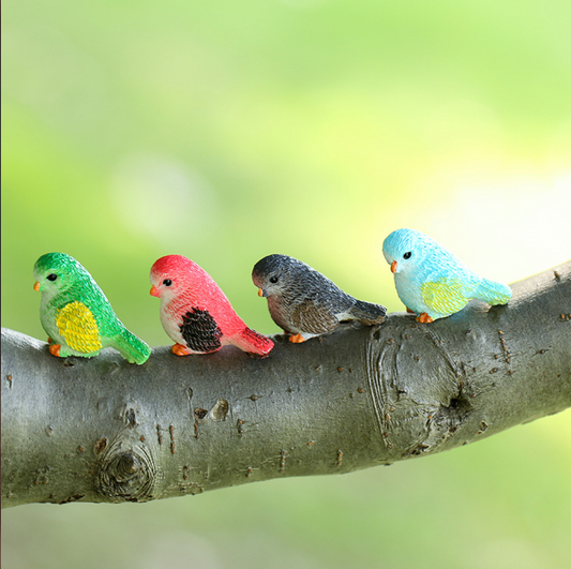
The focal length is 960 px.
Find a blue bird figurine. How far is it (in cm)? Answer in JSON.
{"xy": [435, 278], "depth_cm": 25.4}
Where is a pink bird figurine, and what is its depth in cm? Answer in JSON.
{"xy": [199, 311], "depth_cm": 25.1}
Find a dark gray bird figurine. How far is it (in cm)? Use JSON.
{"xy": [307, 299], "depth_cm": 25.2}
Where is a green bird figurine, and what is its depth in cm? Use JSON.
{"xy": [80, 312], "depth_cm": 24.2}
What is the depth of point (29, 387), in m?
0.228
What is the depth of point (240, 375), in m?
0.241
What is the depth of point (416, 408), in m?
0.243
